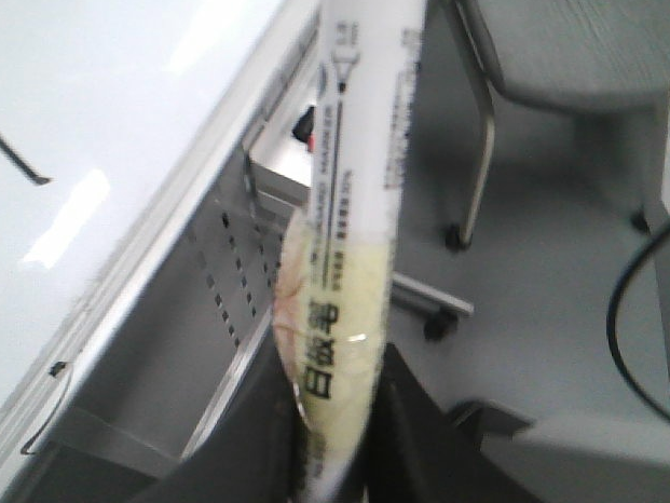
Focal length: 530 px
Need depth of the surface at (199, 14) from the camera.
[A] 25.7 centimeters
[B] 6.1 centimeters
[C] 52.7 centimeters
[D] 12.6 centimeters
A

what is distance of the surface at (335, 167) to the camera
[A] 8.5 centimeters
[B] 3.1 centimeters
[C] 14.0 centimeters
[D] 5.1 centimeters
A

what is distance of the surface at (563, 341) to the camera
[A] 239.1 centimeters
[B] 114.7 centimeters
B

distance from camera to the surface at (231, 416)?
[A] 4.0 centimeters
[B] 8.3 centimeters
B

